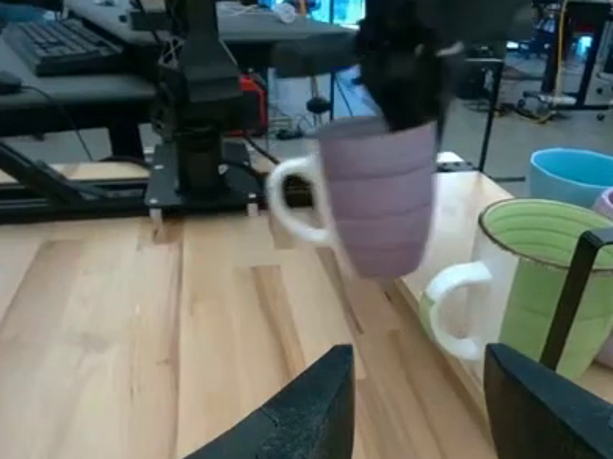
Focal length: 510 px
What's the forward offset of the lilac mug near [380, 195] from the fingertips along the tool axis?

Approx. 23.5 centimetres

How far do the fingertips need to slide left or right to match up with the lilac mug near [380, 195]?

1.0 centimetres left

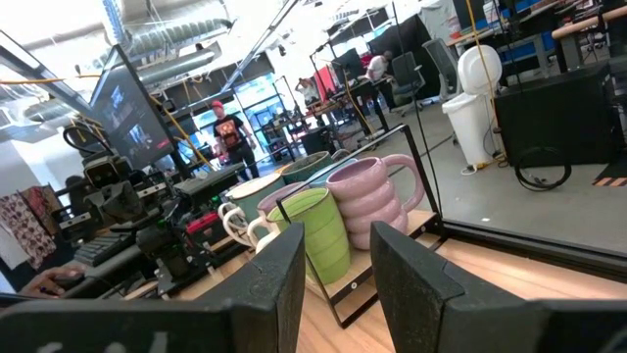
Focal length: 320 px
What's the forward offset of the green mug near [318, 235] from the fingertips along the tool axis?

Approx. 22.5 centimetres

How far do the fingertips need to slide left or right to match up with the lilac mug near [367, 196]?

5.9 centimetres right

